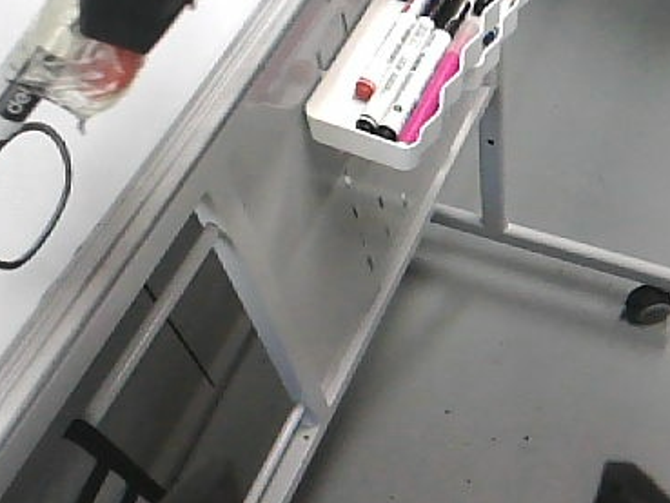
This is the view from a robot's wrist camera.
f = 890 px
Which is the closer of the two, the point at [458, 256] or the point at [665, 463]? The point at [665, 463].
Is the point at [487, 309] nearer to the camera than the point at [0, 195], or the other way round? The point at [0, 195].
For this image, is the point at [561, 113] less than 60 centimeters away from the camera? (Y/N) N.
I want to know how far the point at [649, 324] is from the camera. 122 centimeters.
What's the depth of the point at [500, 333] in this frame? 126 centimeters.
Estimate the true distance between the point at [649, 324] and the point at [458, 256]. 30 centimeters.
